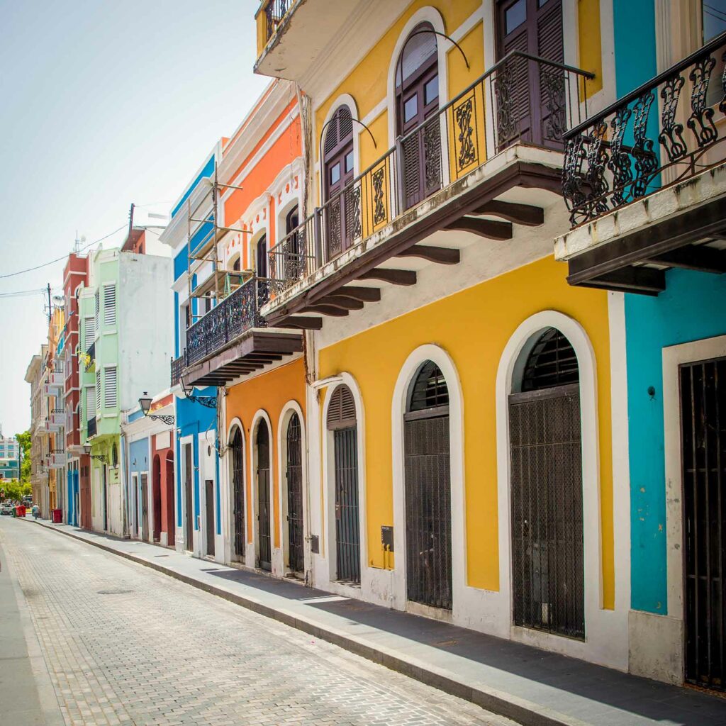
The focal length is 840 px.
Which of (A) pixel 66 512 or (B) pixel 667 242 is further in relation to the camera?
(A) pixel 66 512

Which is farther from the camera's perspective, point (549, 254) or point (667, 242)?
point (549, 254)

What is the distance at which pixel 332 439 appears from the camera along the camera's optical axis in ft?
42.2

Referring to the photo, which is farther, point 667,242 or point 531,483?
point 531,483

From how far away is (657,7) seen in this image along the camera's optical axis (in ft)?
21.3

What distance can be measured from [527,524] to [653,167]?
3607mm

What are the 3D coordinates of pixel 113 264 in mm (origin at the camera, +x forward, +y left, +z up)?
(34438, 10283, 4069)

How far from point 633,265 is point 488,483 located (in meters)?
3.40

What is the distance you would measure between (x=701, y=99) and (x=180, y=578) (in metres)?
13.1

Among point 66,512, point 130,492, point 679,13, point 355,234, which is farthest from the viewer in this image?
point 66,512

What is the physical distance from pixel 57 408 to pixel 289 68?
47.6 meters

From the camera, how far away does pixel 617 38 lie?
696cm

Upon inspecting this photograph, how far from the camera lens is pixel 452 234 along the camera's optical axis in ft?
28.5

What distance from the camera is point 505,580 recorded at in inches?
327

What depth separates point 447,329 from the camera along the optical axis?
9.62 metres

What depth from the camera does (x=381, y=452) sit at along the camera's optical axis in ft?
36.4

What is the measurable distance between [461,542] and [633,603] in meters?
2.62

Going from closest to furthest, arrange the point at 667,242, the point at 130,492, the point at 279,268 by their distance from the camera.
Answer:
the point at 667,242
the point at 279,268
the point at 130,492

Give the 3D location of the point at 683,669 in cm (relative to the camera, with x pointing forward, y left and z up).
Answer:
(613, -235, -225)

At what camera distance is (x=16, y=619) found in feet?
36.1

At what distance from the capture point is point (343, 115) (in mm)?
12312

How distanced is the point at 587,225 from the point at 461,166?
2504 millimetres

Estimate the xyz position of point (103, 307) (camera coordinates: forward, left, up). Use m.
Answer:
(34.88, 10.83, 2.32)
